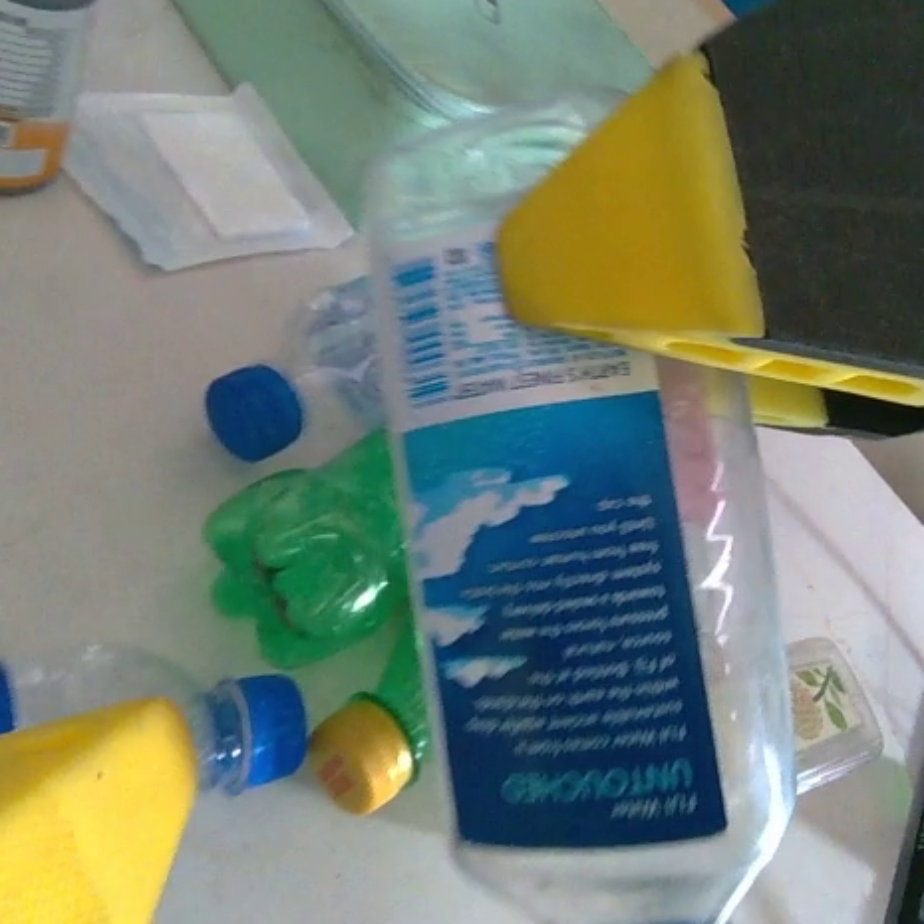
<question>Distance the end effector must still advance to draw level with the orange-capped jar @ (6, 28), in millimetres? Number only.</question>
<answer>208</answer>
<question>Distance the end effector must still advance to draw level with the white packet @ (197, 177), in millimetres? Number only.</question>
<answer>301</answer>
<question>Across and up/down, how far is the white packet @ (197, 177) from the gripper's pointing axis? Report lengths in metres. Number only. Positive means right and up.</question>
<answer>(-0.173, 0.029)</answer>
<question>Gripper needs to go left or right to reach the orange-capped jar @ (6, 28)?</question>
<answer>left</answer>
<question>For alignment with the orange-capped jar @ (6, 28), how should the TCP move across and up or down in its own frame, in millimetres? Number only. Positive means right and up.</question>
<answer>(-181, 85)</answer>
